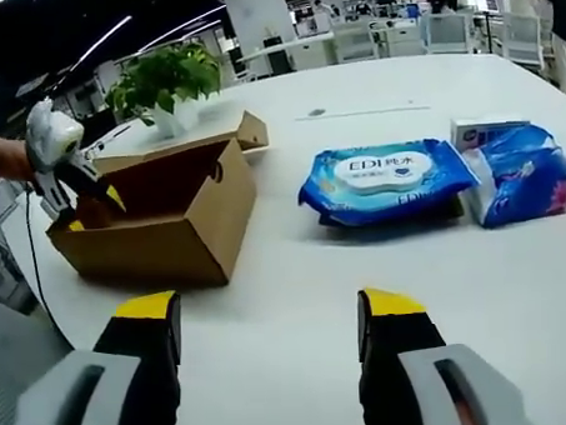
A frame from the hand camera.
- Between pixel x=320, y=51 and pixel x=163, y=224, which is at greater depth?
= pixel x=320, y=51
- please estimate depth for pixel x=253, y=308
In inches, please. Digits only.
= 9.0
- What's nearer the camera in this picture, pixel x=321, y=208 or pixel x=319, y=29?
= pixel x=321, y=208
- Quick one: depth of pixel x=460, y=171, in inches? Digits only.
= 8.7
